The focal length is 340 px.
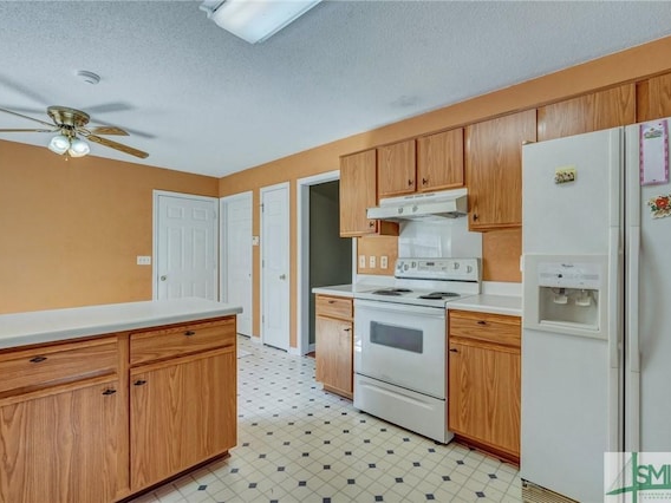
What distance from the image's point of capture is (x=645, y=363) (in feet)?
4.41

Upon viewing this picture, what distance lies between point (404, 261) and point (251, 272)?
8.57ft

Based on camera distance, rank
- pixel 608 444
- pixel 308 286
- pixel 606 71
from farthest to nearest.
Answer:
pixel 308 286 → pixel 606 71 → pixel 608 444

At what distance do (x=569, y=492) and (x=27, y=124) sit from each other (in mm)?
4851

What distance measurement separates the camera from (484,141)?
2.30 meters

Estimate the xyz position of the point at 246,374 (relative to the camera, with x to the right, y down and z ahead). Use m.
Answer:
(-0.91, 1.27, 3.54)

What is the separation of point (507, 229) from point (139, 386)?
2457 millimetres

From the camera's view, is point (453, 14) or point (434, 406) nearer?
point (453, 14)

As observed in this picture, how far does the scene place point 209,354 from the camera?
196cm

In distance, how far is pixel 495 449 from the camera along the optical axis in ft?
6.72

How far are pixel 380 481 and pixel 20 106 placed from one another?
12.6 feet

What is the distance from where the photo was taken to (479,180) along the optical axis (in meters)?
2.33

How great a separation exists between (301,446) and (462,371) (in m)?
1.15

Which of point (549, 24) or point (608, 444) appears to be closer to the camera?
point (608, 444)

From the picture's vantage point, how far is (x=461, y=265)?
8.70 ft

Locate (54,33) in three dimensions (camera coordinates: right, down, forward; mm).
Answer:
(-1502, -1171, 1882)

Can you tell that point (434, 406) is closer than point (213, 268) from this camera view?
Yes

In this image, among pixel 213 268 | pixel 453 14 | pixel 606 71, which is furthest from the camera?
pixel 213 268

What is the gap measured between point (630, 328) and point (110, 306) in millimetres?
2626

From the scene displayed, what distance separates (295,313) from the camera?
13.7ft

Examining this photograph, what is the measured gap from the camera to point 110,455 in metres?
1.62

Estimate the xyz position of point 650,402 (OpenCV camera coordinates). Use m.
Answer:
(1.28, 0.61, 1.34)

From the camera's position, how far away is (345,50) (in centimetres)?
199
